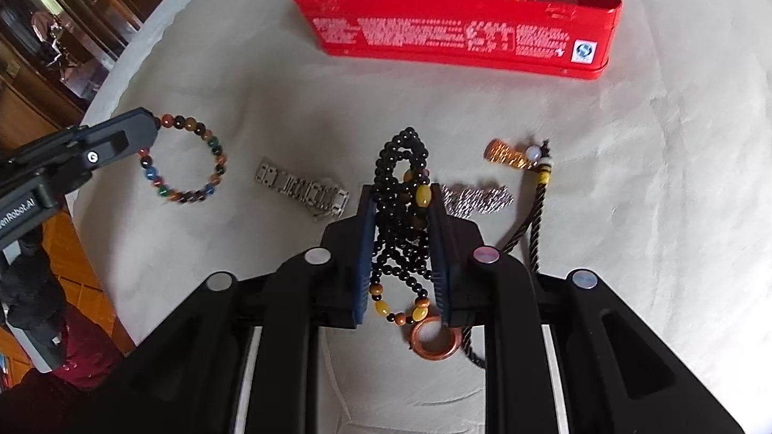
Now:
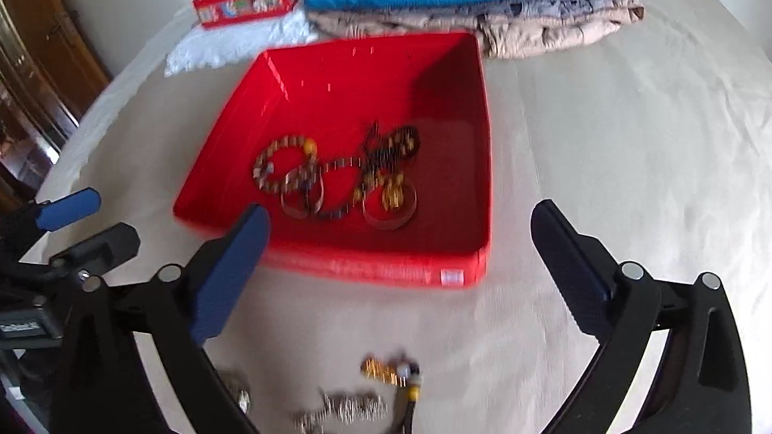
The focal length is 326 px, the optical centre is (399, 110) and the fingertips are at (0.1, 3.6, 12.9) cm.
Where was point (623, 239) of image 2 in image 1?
[721, 72]
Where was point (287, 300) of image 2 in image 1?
[412, 87]
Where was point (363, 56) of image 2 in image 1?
out of view
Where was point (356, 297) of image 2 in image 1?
[482, 83]
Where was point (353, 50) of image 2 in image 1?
out of view
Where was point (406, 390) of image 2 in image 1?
[535, 173]
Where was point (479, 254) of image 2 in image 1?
[615, 14]
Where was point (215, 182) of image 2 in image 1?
out of view
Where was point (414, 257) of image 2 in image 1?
[553, 12]
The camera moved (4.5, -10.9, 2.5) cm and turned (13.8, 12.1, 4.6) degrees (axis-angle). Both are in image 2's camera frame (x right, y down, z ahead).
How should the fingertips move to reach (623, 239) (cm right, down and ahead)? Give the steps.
Match in image 1: (721, 72)
Lens distortion: too large to triangulate
Estimated depth ≈ 20.6 cm
Right of the camera ≈ 18.4 cm
Down from the camera ≈ 10.6 cm
Offset = (right, down, depth) - fingertips = (18.4, 10.6, 20.6) - (0.1, 3.6, 12.9) = (18.3, 7.0, 7.7) cm
Would closing now pinch that exact spot? no
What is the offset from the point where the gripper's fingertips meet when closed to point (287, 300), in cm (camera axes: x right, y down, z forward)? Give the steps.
Match in image 1: (412, 87)
Lens distortion: too large to triangulate
Estimated depth ≈ 22.0 cm
Right of the camera ≈ -9.0 cm
Down from the camera ≈ 15.3 cm
Offset = (right, down, depth) - fingertips = (-9.0, 15.3, 22.0) - (0.1, 3.6, 12.9) = (-9.1, 11.7, 9.1) cm
Would closing now pinch that exact spot? no
